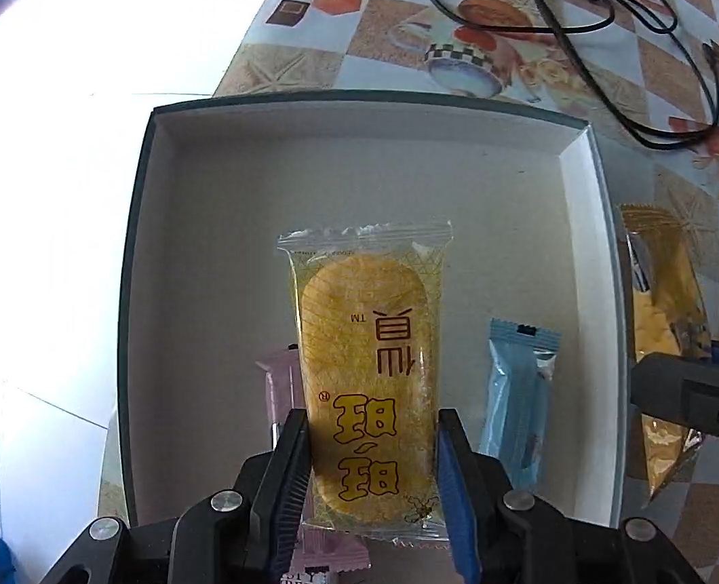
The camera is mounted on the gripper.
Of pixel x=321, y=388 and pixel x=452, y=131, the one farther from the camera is pixel x=452, y=131.
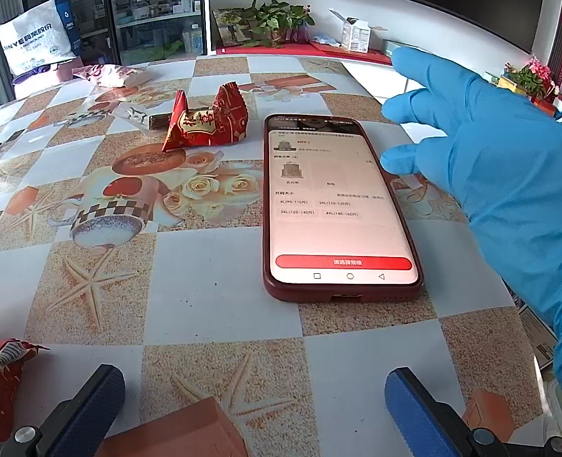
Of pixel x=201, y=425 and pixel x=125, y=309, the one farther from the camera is pixel x=125, y=309.
